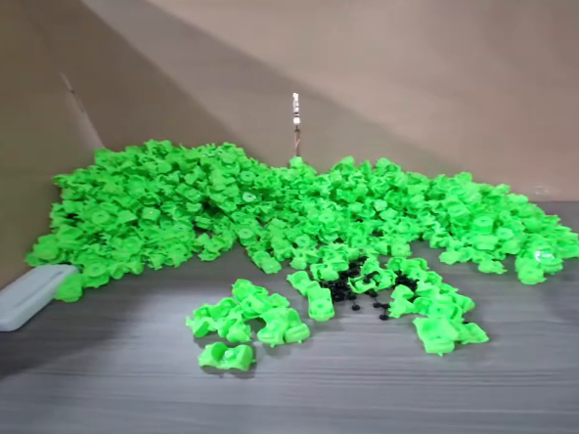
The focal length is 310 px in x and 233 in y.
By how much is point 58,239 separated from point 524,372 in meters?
0.684

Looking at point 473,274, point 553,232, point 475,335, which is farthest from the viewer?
point 553,232

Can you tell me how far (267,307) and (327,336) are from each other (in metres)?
0.088

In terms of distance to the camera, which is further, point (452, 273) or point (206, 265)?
point (206, 265)

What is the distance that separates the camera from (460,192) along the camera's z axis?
1.837ft

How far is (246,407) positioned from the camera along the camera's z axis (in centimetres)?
27.6

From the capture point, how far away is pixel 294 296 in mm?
441

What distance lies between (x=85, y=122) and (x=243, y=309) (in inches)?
23.18

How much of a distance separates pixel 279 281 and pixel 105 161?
0.487 m

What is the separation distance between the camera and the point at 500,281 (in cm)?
46.2

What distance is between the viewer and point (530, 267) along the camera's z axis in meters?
0.462

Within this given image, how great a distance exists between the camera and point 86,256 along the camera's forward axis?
52.5cm

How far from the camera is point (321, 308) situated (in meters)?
0.395

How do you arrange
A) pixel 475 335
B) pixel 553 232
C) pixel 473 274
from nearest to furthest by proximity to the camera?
pixel 475 335 < pixel 473 274 < pixel 553 232

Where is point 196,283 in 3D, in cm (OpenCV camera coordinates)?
(-14.9, 14.4, 49.5)

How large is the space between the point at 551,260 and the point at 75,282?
75.2 cm

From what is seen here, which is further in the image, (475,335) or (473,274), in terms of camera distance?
(473,274)

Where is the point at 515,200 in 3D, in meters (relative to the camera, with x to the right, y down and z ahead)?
(0.431, -0.041, 0.581)

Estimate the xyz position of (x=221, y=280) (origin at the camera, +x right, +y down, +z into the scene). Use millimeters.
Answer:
(-110, 139, 499)

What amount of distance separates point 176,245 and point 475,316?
492 mm

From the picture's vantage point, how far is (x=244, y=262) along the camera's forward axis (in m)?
0.534

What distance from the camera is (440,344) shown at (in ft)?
1.105
